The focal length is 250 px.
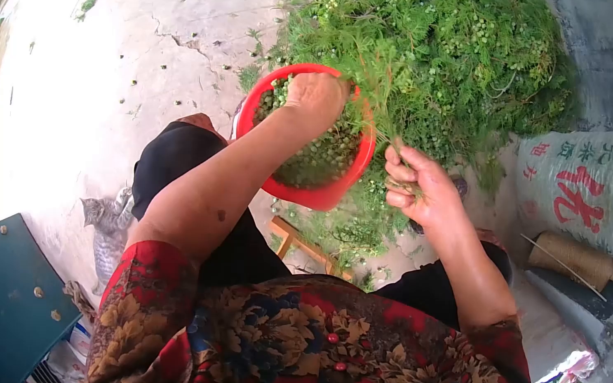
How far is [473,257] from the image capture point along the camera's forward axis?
0.267 meters

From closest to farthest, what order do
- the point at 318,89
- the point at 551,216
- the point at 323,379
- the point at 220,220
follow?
the point at 323,379 → the point at 220,220 → the point at 318,89 → the point at 551,216

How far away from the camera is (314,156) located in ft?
1.711

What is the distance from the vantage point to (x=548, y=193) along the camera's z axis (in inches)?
21.36

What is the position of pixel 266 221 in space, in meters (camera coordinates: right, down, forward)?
(-0.122, 0.089, 0.762)

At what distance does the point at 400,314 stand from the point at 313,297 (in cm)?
9.6

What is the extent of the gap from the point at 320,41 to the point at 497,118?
0.688 meters

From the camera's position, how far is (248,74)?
0.694 meters

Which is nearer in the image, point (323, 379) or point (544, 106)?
point (323, 379)

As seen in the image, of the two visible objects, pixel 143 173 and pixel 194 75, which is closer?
pixel 143 173

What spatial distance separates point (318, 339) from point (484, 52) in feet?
2.470

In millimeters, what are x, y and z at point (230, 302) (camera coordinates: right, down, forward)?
(-77, 109, 228)

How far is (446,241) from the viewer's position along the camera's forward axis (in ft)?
0.933

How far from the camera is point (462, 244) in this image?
0.897 feet

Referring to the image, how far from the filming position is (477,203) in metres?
0.798

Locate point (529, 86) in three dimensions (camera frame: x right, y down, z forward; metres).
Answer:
(0.686, -0.343, 0.508)

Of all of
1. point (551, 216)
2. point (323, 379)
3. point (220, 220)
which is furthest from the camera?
point (551, 216)

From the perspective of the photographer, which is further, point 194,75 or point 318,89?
point 194,75

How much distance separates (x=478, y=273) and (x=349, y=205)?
1.691 feet

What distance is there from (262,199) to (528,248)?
3.885 feet

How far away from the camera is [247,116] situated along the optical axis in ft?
1.618

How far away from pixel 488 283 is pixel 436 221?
0.121 meters

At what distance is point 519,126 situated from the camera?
0.666 meters
